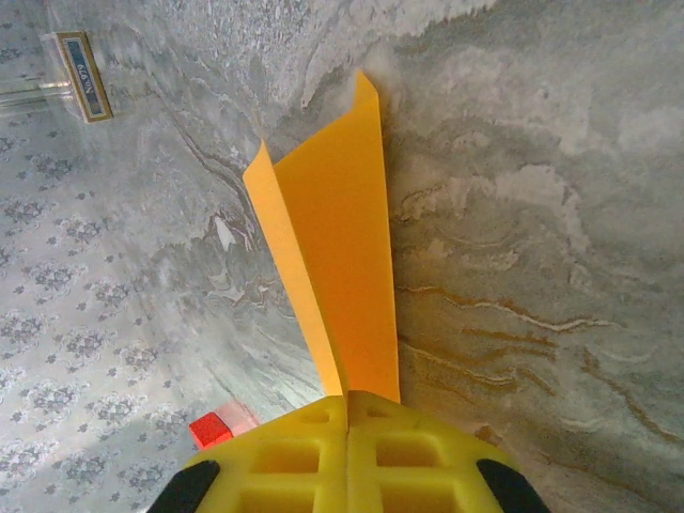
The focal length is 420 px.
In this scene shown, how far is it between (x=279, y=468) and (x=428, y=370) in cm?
5.5

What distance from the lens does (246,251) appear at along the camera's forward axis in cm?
19.4

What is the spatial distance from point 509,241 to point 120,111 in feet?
0.978

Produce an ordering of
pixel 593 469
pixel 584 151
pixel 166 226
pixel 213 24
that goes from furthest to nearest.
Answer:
pixel 166 226
pixel 213 24
pixel 593 469
pixel 584 151

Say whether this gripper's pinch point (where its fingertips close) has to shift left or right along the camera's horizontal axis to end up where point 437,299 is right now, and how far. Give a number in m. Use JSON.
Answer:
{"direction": "right", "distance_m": 0.022}

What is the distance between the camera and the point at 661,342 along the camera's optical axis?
0.064m

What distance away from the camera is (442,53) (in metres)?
0.075

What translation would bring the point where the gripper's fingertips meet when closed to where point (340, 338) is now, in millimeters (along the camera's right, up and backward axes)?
(-2, 12, -25)

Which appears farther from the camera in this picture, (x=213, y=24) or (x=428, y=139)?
(x=213, y=24)

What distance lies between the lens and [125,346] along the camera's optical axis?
67.5cm

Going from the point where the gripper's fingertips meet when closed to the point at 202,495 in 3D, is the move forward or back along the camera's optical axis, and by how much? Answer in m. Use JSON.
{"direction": "back", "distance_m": 0.037}

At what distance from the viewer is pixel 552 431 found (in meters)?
0.088

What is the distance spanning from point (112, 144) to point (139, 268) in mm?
204

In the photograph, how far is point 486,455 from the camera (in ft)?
0.211

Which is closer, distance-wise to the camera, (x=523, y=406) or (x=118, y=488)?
(x=523, y=406)

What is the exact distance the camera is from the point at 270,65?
121 mm

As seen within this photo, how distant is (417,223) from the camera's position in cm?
9.7

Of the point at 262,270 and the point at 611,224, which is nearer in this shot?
the point at 611,224

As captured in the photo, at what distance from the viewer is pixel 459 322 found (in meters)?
0.098

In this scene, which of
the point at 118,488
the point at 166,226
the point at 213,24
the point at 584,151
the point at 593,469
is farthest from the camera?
the point at 118,488

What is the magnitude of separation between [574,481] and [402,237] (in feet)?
0.213

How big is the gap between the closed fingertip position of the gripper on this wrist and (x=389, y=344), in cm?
2.9

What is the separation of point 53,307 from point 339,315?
691 millimetres

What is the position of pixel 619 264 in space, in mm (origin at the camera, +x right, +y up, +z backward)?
(43, -1, -65)

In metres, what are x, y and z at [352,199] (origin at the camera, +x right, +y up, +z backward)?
(0.002, 0.014, -0.102)

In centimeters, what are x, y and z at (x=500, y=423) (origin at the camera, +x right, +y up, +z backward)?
(3.8, -4.0, -10.0)

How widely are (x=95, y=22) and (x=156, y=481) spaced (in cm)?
65.3
